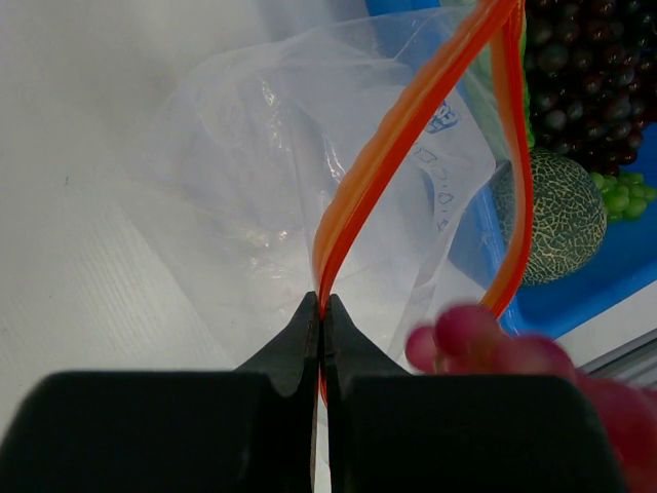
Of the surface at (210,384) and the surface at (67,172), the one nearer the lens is the surface at (210,384).
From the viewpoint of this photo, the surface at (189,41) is 30.9 cm away.
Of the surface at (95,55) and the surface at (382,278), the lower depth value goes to the surface at (95,55).
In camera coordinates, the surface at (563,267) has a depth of 30.8 cm.
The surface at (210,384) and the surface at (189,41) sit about 34.0 cm from each other.
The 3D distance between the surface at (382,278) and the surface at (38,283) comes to 29.3 cm.
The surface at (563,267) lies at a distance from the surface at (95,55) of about 38.8 cm.
